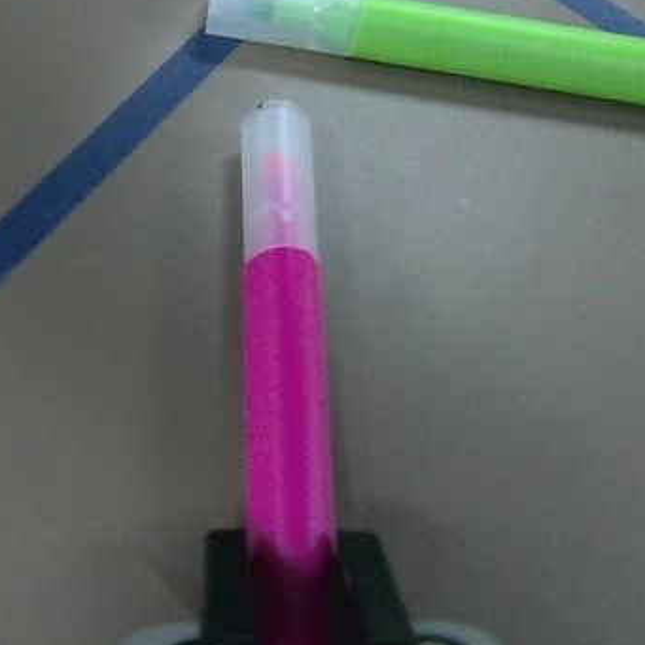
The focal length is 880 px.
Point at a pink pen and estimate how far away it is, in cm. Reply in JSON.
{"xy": [292, 515], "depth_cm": 14.8}
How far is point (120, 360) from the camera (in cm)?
17.8
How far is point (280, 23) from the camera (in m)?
0.21
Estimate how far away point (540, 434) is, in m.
0.18
